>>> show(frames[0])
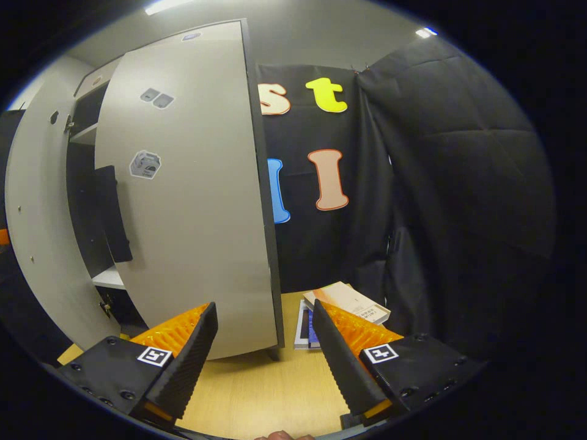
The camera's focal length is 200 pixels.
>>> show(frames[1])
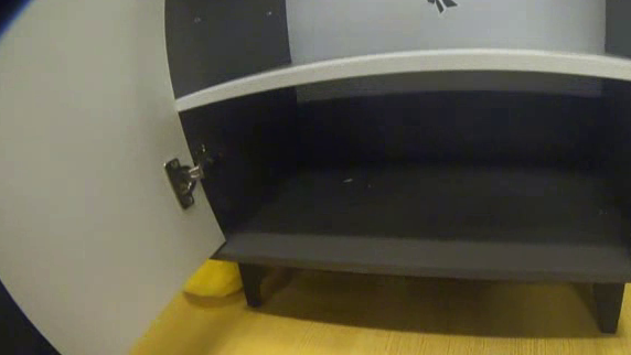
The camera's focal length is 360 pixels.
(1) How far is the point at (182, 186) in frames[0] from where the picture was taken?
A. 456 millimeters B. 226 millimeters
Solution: B. 226 millimeters
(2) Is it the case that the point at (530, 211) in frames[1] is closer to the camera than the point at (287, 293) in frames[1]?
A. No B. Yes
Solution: B. Yes
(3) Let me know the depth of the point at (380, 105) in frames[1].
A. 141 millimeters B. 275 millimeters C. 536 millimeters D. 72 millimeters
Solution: C. 536 millimeters
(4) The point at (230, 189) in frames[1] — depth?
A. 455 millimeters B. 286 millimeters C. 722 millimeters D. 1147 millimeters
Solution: A. 455 millimeters
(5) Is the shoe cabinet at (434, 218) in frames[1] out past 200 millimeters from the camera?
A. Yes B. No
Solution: A. Yes
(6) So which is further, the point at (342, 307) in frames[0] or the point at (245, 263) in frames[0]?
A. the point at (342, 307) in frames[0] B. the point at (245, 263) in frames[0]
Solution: A. the point at (342, 307) in frames[0]
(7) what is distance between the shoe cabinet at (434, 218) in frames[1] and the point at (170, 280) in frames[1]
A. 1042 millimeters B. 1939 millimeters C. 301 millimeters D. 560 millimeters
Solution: C. 301 millimeters
